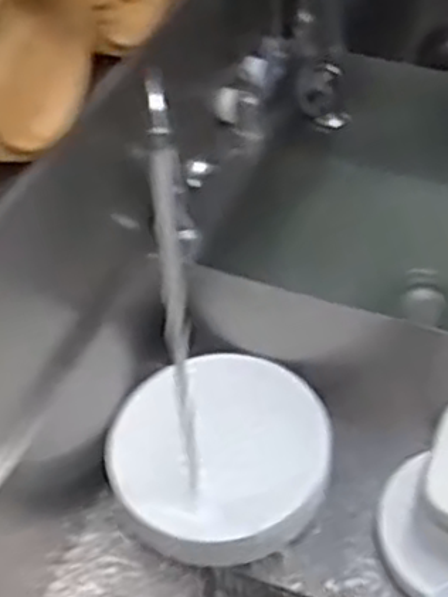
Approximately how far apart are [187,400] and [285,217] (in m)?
0.452

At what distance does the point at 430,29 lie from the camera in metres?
1.591

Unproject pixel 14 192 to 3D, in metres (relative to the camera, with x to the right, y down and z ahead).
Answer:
(-0.171, -0.087, 0.787)

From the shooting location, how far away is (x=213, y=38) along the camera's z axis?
1.114m

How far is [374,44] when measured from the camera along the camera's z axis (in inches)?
63.98

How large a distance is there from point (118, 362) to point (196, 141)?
29.0cm

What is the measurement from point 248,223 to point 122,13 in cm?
48.3

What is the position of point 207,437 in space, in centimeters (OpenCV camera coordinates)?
(-1.6, 14.1, 96.2)

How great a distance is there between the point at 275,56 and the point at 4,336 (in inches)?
20.29

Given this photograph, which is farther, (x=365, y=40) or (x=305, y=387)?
(x=365, y=40)

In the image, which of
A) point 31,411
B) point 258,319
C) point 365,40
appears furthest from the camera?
point 365,40

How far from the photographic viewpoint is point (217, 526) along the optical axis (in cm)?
95.0

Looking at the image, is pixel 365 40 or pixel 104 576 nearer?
pixel 104 576

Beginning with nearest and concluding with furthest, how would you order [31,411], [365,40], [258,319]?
[31,411] → [258,319] → [365,40]

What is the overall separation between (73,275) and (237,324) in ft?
0.619

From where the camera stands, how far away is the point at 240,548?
94.9 cm

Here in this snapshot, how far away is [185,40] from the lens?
109.8cm

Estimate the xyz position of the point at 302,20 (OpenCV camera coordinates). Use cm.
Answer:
(10.5, -36.9, 124.5)

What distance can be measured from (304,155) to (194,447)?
474 millimetres

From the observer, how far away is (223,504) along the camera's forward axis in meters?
0.954

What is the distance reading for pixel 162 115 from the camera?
0.792 meters

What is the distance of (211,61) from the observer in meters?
1.131
